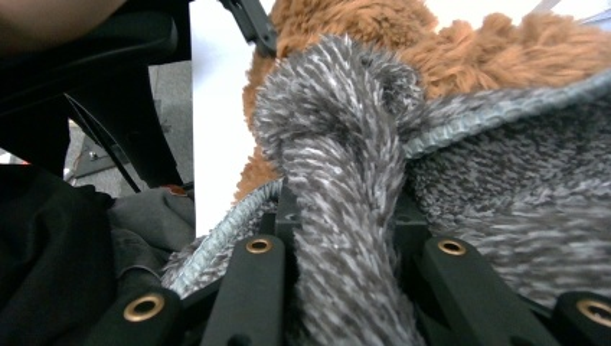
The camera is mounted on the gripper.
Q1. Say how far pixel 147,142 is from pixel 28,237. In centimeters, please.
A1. It comes to 26.0 cm.

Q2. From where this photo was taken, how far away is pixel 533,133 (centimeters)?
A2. Depth: 10.6 cm.

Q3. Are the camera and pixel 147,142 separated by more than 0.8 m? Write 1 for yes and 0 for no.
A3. 0

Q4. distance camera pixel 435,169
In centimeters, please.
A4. That's 11.2 cm.

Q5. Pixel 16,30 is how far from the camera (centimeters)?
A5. Roughly 30.2 cm from the viewpoint.

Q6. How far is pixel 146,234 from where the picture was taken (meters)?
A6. Somewhere near 0.329 m.

